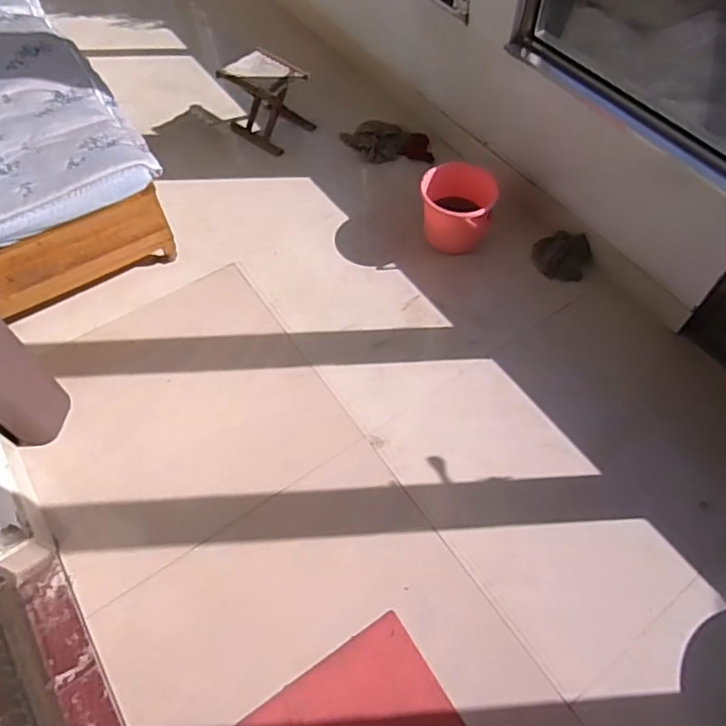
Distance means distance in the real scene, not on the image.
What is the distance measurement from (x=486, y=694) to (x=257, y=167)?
191.1 centimetres

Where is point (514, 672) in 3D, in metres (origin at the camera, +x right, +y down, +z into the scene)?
(0.338, 0.680, 1.266)

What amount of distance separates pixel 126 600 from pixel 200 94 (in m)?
1.92

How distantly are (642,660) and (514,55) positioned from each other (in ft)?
5.51

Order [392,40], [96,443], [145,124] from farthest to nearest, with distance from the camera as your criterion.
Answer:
[145,124], [392,40], [96,443]

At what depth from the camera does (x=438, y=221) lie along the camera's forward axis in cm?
177.3

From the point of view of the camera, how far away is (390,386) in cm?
161.5

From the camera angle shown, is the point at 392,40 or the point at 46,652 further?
the point at 392,40

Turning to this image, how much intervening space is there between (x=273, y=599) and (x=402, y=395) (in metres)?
0.61

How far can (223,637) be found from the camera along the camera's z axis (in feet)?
4.34

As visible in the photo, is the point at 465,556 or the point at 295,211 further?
the point at 295,211

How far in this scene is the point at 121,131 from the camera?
1700 mm

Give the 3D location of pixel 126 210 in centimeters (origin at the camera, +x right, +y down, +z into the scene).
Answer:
(-67.6, -44.2, 164.4)

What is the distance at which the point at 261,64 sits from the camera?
2.03 m

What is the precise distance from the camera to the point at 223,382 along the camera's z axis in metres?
1.65

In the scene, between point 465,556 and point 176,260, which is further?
point 176,260

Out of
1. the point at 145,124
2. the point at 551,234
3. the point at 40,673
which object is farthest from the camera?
the point at 145,124

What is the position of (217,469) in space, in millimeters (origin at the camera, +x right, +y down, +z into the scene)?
(-400, 290, 1609)

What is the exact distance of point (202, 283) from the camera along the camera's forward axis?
1.83m

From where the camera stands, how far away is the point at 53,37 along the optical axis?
6.152 feet

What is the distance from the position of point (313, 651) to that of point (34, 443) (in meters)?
0.91

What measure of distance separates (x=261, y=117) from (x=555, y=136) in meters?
1.08

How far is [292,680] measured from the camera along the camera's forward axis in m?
1.30
